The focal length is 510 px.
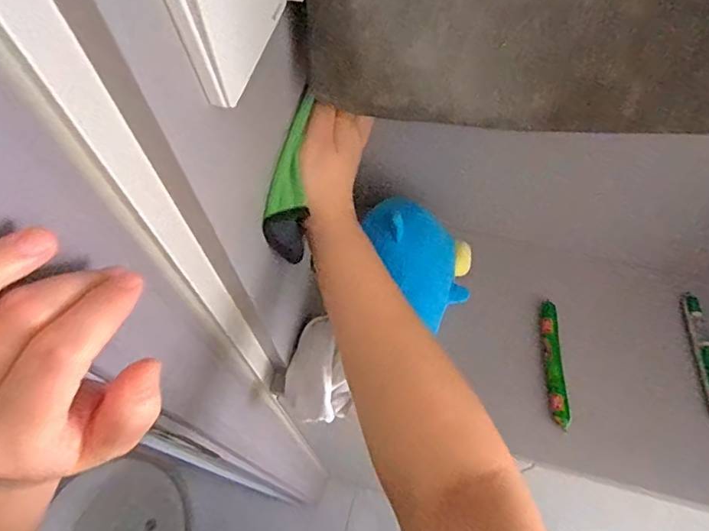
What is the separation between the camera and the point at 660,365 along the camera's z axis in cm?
57.3

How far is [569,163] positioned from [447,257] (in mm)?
225

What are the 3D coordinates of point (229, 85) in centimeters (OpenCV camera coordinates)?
(-6.0, -8.8, 24.3)

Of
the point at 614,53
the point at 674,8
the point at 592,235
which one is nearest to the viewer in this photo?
the point at 674,8

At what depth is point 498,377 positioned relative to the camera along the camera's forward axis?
65.7cm

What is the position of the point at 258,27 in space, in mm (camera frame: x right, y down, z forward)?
(-49, -125, 259)

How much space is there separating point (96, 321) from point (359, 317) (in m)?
0.204

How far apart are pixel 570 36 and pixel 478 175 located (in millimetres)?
370

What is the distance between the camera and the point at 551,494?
1.318 metres

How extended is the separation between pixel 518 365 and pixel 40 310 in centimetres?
57.3

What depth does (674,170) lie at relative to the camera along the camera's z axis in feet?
1.876

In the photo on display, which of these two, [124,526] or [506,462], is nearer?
[506,462]

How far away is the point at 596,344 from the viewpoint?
0.614 m

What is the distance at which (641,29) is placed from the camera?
0.292 m

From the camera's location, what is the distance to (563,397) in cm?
53.3

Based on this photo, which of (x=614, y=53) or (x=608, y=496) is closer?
(x=614, y=53)

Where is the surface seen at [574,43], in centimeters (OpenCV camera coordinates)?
(14.2, -14.3, 31.2)

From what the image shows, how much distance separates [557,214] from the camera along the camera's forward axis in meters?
0.642

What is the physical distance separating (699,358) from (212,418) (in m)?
0.513

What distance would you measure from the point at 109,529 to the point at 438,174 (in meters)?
1.318

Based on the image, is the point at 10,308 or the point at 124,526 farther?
the point at 124,526

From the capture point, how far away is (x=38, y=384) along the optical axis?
0.593 feet

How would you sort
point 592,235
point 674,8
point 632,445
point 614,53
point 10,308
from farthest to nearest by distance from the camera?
point 592,235 → point 632,445 → point 614,53 → point 674,8 → point 10,308
